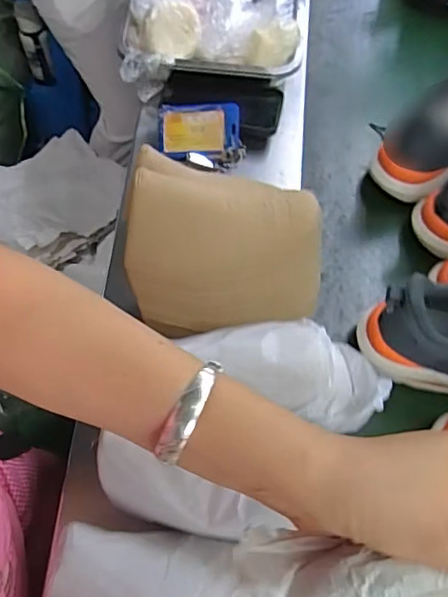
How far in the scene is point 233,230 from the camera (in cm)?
49.6

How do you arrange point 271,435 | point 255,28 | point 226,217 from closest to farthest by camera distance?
point 271,435 → point 226,217 → point 255,28

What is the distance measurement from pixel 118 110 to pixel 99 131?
0.260 feet

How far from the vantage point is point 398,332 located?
57.5cm

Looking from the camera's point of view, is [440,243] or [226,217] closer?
[226,217]

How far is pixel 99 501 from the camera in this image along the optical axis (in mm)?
538

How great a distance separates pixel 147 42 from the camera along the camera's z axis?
29.74 inches

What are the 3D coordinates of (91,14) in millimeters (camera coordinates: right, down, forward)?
(-271, -531, 1083)

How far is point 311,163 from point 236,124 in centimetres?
12.3

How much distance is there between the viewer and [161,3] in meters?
0.751

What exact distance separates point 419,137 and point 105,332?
60.8cm

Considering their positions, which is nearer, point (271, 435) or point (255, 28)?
point (271, 435)

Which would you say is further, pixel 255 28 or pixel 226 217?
pixel 255 28

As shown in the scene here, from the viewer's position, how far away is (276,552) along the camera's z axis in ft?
0.768

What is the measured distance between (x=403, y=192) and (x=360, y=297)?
0.542 ft

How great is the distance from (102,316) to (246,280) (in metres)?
0.272

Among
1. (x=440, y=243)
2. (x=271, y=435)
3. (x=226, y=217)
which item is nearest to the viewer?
(x=271, y=435)

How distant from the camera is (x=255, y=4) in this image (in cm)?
80.3

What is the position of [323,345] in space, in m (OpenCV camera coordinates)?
(0.084, 0.049, 0.459)

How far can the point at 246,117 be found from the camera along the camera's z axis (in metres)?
0.816

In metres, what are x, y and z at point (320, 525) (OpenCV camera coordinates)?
(0.043, 0.106, 0.222)

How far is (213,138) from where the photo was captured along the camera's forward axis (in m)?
0.737

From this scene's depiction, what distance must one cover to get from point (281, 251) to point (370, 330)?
183 millimetres
